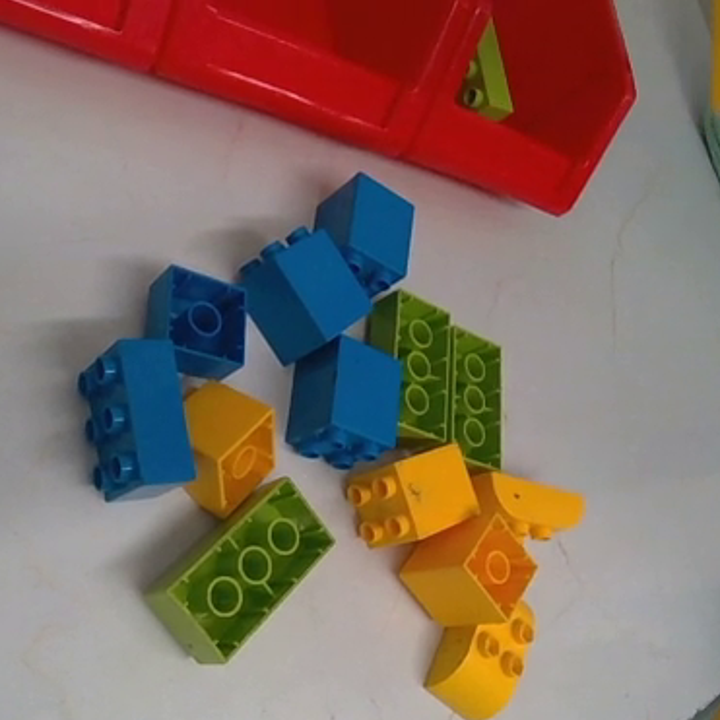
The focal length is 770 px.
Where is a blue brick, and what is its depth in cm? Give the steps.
Position in the image: (136, 431)
Edge pixels: (120, 340), (148, 495)
Size in pixels = √((148 − 120)² + (495 − 340)²) = 158 px
Actual size ≈ 5.0 cm
Distance = focal length × actual size / size in pixels = 770 × 5.0 / 158 = 24.4 cm
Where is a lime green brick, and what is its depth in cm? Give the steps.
Position in the image: (476, 356)
Edge pixels: (476, 336), (476, 468)
Size in pixels = 468 − 336 = 132 px
Actual size ≈ 6.4 cm
Distance = focal length × actual size / size in pixels = 770 × 6.4 / 132 = 37.3 cm
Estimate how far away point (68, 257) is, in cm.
27.1
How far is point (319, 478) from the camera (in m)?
0.31
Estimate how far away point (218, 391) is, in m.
0.27
